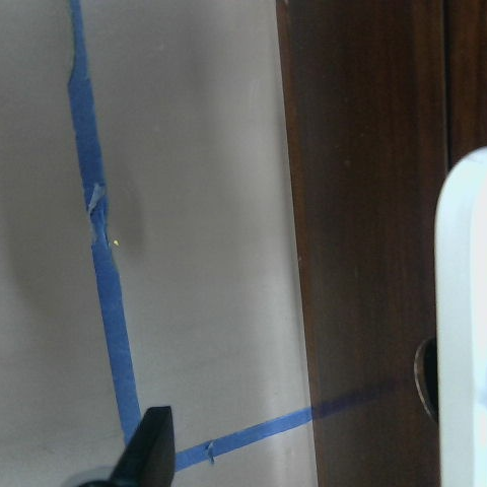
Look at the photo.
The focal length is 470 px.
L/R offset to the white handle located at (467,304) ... Right 1.3 in.
